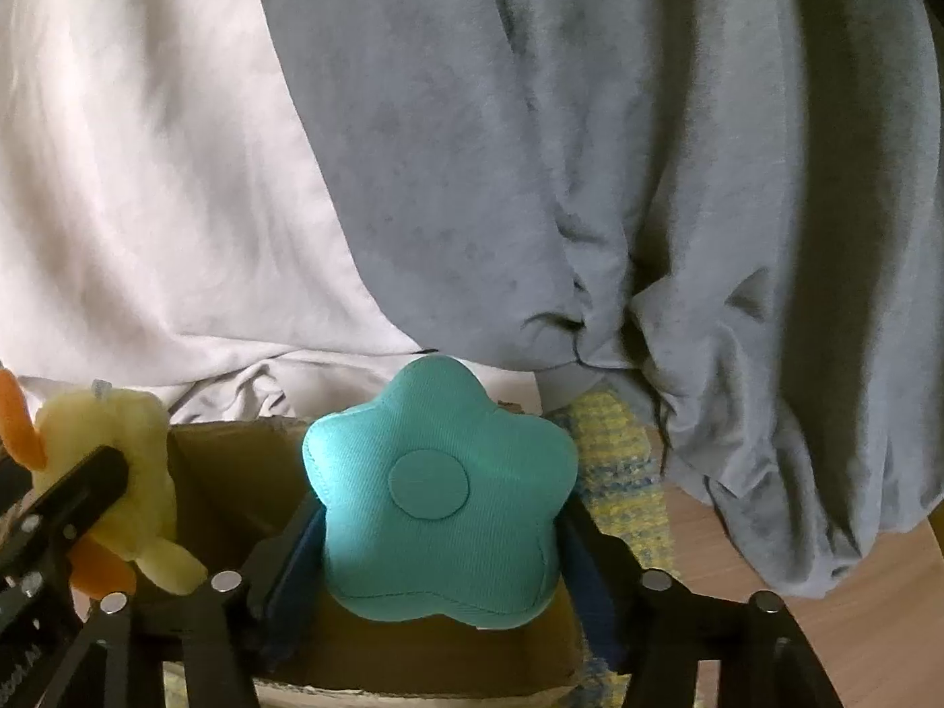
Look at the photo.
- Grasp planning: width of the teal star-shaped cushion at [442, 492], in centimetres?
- 6.8 centimetres.
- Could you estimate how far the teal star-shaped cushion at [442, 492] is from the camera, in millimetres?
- 102 millimetres.
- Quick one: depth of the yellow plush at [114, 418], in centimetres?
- 11.4 centimetres.
